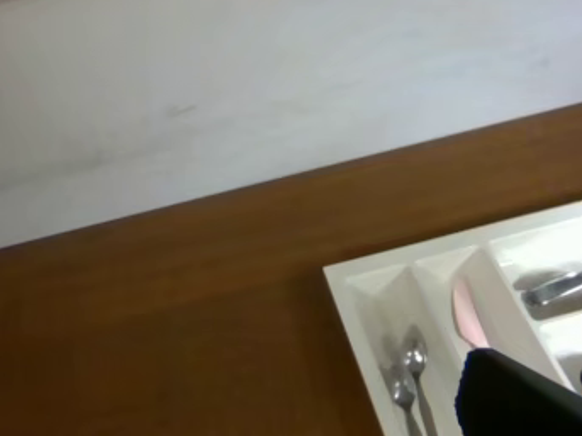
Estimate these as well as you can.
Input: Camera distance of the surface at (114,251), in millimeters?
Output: roughly 726 mm
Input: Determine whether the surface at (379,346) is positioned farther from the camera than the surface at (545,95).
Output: no
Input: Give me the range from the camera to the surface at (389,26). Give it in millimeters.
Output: roughly 621 mm
